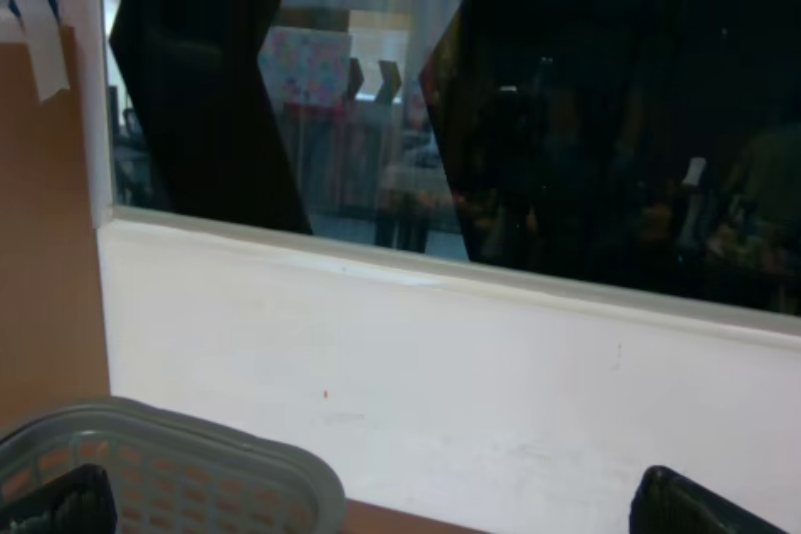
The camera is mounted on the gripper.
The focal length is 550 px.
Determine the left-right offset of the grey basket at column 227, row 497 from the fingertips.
left: 12.5 centimetres
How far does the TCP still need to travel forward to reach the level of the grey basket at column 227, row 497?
roughly 28.8 centimetres
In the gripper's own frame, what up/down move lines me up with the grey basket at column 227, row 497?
down: 29.7 centimetres
